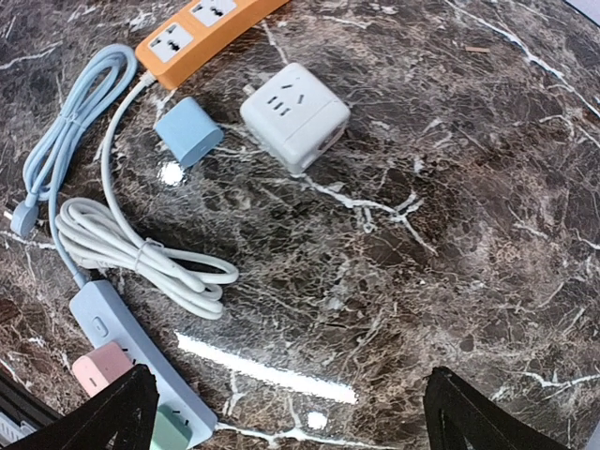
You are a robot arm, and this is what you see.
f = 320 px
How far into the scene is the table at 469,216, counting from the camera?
25.6 cm
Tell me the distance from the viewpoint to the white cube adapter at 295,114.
20.6 cm
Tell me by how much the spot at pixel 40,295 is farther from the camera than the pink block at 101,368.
7.2 cm
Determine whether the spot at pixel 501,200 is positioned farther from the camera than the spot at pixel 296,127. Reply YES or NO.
YES
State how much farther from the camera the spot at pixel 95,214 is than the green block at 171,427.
3.3 cm
